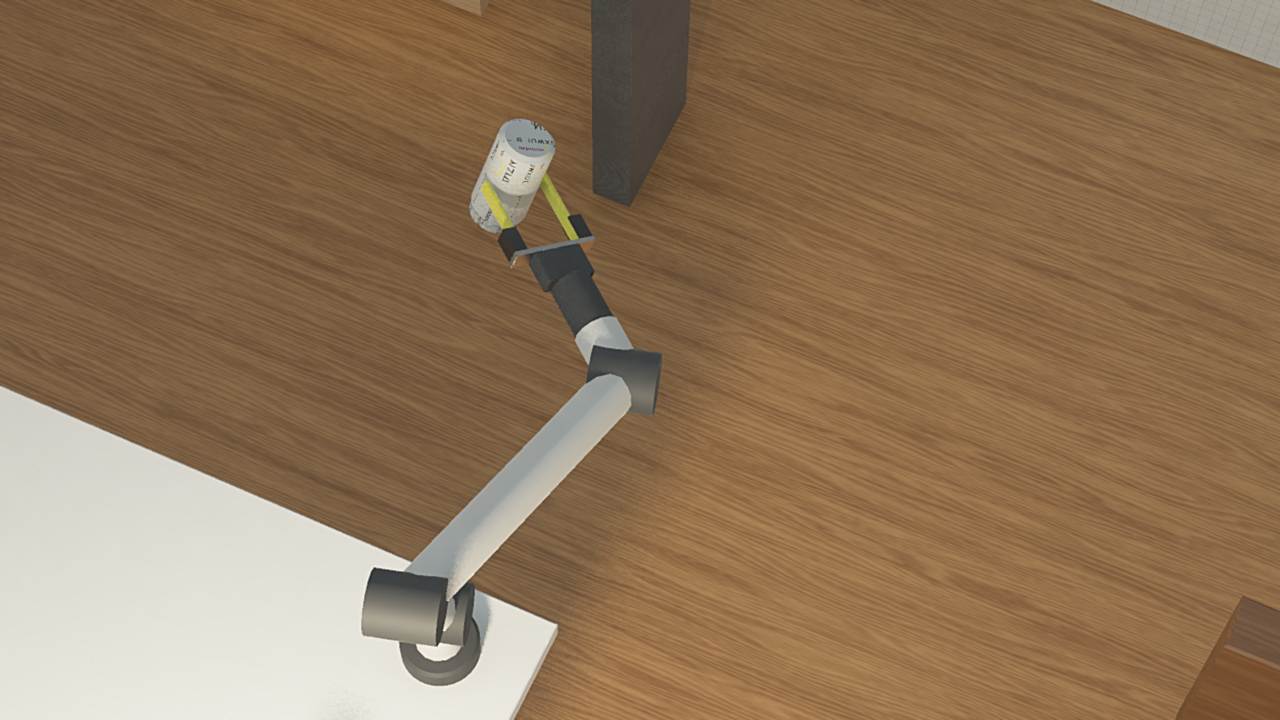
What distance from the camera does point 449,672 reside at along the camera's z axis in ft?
9.53

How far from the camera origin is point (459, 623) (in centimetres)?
281.3

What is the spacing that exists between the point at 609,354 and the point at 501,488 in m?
0.23

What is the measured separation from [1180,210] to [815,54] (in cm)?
64.4

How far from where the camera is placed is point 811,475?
3.78 m

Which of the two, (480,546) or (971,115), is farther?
(971,115)

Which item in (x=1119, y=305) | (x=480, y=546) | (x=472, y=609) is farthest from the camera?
(x=1119, y=305)

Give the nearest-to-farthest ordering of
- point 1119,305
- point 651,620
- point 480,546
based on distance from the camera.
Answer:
point 480,546 < point 651,620 < point 1119,305

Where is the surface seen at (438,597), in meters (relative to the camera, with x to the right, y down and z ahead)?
(-0.206, 0.243, 2.584)

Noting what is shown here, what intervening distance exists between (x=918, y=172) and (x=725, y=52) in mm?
384

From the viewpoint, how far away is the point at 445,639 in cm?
282.8

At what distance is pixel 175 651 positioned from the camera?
295.0 centimetres

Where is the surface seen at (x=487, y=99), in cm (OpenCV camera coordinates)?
(-24.8, -42.3, 410.0)

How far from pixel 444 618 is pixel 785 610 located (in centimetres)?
112.2

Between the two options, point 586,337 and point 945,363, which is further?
point 945,363

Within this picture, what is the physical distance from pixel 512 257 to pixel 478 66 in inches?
49.61

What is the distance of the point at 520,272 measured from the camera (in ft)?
12.94

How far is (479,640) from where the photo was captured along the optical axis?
2.93 m

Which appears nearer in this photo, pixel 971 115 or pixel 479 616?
pixel 479 616

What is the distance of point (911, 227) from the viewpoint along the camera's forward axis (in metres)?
3.99

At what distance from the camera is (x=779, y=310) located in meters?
3.92

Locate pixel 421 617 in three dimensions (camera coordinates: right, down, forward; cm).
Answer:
(-22.3, 26.3, 258.0)

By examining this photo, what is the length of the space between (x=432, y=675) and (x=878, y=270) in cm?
131.5
